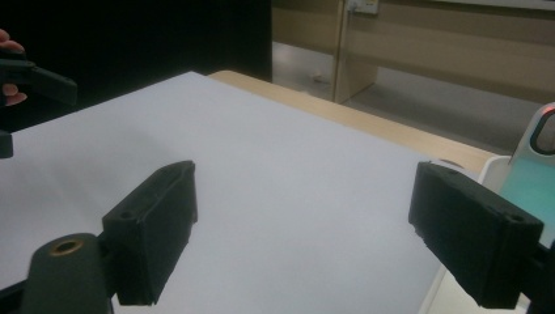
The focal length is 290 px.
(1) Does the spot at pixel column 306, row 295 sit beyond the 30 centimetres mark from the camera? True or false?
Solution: False
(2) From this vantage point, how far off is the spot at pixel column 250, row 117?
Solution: 47.5 centimetres
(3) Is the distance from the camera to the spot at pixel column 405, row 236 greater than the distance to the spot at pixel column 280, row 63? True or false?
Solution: False
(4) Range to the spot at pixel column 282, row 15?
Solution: 184.9 centimetres
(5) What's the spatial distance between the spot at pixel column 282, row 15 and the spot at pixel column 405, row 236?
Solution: 187.1 centimetres
